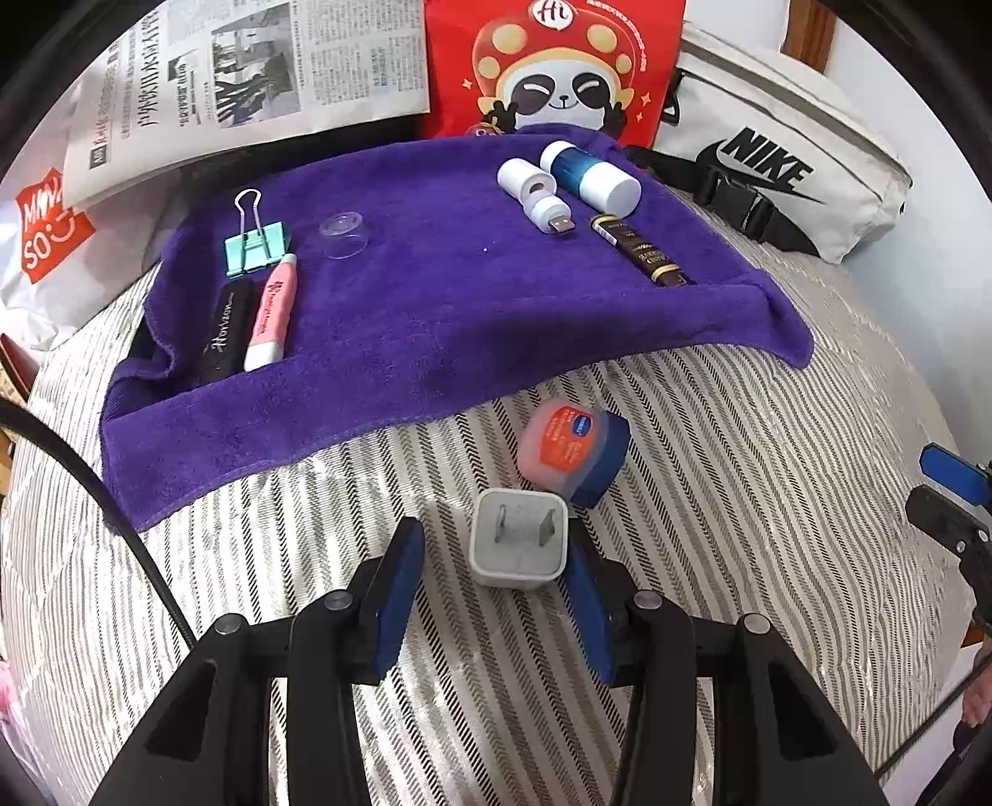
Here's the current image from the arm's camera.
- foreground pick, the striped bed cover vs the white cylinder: the striped bed cover
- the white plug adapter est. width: 3 centimetres
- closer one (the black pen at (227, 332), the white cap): the black pen
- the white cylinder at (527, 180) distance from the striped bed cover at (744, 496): 22 centimetres
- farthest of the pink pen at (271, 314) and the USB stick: the USB stick
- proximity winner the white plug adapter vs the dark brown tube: the white plug adapter
